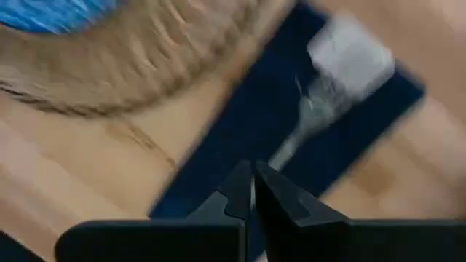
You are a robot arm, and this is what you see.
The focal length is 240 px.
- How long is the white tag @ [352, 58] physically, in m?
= 0.062
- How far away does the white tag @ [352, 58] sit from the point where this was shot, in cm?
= 17.9
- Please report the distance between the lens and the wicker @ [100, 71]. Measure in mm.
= 208
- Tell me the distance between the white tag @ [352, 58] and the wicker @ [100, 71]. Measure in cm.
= 21.0
